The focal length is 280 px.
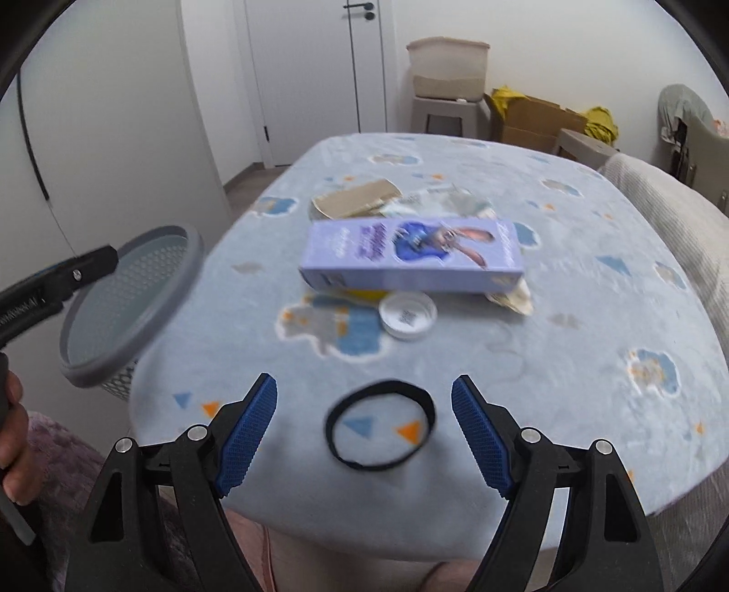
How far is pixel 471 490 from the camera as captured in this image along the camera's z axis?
12.1cm

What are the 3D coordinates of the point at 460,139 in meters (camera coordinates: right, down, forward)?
(0.211, -0.366, 0.515)

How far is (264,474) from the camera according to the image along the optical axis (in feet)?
0.44

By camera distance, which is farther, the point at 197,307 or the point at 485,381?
the point at 197,307

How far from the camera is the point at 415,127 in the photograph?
3.318ft

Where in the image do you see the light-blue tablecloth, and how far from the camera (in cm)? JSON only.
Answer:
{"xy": [570, 364], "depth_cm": 16.3}

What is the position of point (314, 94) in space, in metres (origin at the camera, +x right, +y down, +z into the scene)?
(-0.285, -1.198, 1.240)

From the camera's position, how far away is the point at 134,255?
332 mm

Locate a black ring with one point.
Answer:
(381, 426)

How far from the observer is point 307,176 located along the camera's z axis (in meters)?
0.40

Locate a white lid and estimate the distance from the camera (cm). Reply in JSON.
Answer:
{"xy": [408, 315], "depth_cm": 20.4}

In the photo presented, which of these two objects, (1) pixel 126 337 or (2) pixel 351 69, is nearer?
(1) pixel 126 337

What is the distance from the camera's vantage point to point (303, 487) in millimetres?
130

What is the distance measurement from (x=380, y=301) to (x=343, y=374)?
6.8 cm

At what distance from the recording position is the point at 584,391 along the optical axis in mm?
147

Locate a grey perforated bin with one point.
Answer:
(132, 314)

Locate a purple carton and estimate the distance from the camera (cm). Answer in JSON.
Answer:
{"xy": [410, 255], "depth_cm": 17.3}

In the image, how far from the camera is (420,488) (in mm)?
126

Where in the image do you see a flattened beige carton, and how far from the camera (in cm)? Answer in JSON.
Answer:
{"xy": [356, 203], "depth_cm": 24.2}

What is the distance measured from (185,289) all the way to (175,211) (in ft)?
1.87

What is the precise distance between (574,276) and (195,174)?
0.90 meters

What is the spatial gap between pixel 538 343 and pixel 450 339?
0.231ft
